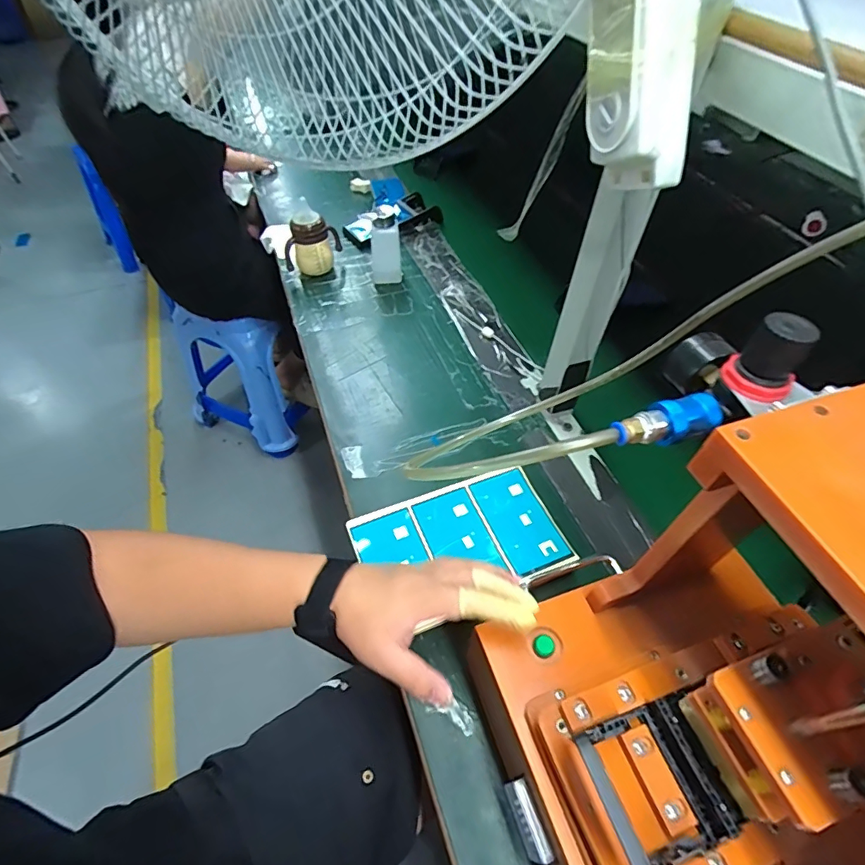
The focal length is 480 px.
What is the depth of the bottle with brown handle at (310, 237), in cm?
92.3
